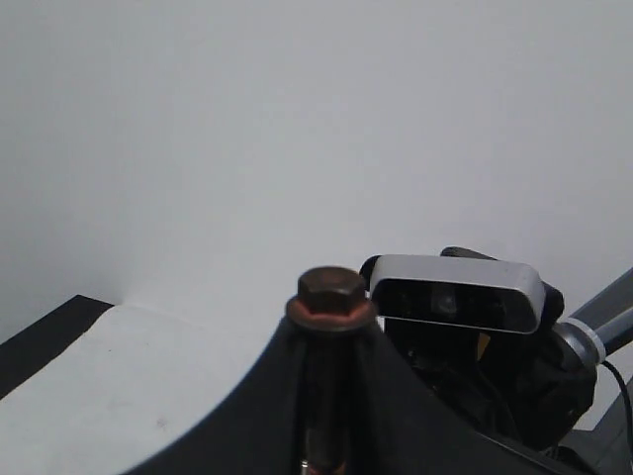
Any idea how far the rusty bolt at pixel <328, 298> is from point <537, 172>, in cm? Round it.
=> It's about 54 cm.
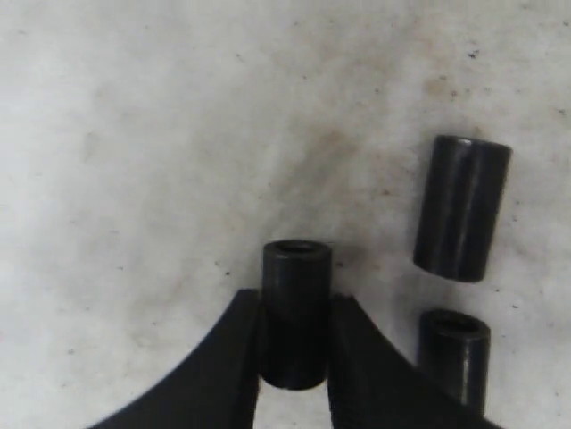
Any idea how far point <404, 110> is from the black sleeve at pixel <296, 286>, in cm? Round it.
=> It's about 5 cm.
